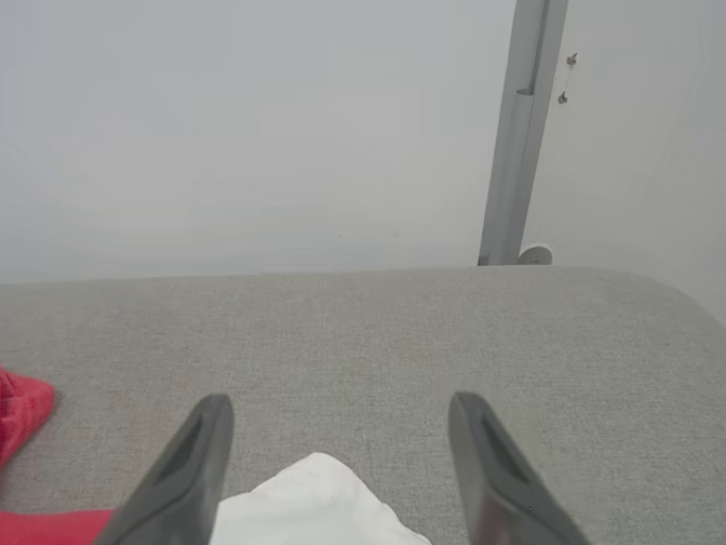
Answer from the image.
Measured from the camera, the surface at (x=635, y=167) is 24.4in away.
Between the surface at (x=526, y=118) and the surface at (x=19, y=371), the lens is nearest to the surface at (x=19, y=371).
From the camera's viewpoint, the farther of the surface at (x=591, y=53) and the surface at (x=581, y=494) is the surface at (x=591, y=53).
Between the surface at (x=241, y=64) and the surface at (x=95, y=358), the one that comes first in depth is the surface at (x=95, y=358).
